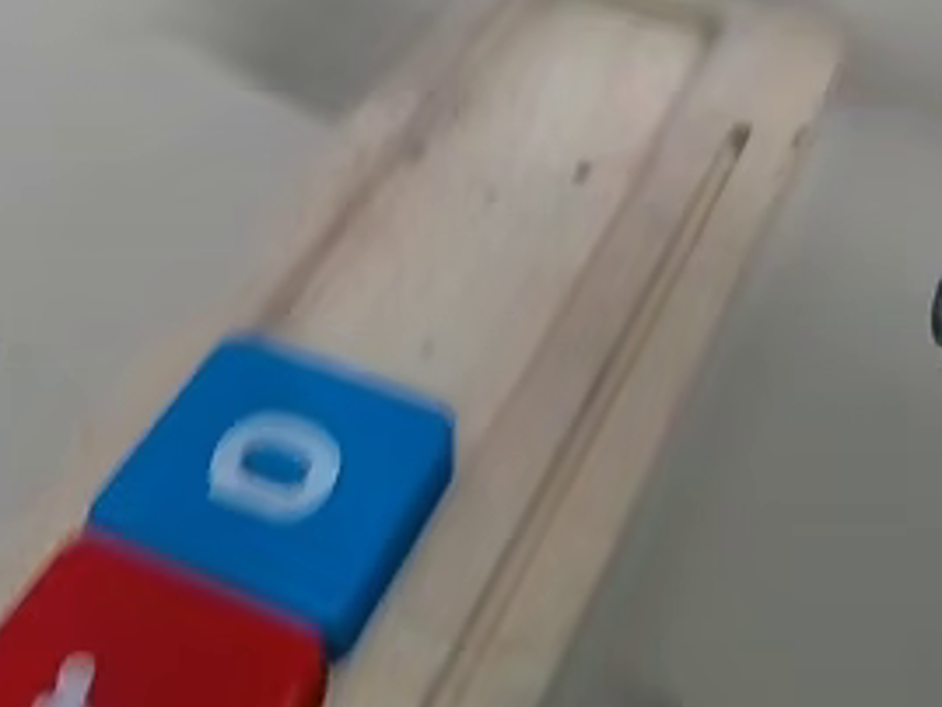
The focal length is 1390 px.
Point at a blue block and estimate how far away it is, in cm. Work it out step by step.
Location: (288, 477)
Opposite edges: (165, 410), (412, 544)
Span in the image = √((412 - 165)² + (544 - 410)²) = 281 px
True span ≈ 3.2 cm
Depth = focal length · true span / span in the image = 1390 · 3.2 / 281 = 15.8 cm
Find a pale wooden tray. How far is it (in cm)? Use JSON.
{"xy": [523, 239], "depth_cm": 18.5}
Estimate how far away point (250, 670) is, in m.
0.13
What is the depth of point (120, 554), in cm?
14.2
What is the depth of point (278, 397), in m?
0.16
